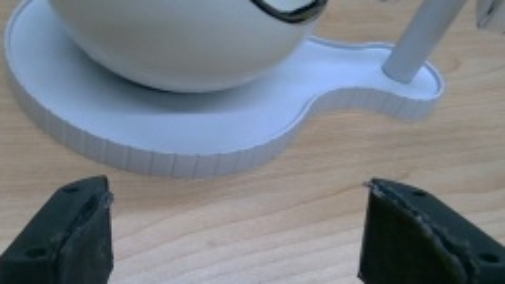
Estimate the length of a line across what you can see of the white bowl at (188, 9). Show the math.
Real size ~ 11.0 cm
Edges: (57, 12), (318, 12)
Size in pixels = 318 - 57 = 261 px
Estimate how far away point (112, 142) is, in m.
0.199
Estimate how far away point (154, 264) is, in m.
0.179
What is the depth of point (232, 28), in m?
0.171
